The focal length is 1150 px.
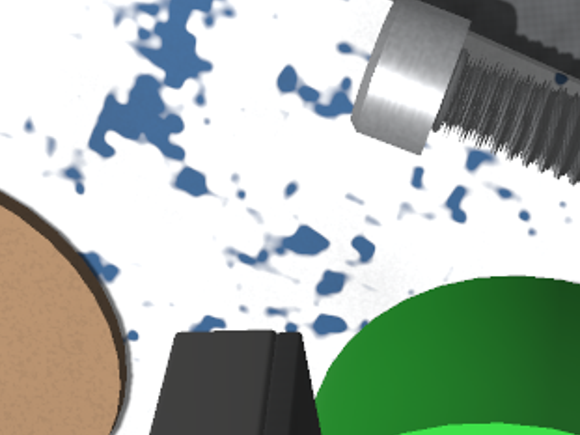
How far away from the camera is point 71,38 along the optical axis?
0.22 metres

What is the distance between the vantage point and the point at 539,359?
0.646ft

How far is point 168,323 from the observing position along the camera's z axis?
24.8 cm

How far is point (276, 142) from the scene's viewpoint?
22.3 cm
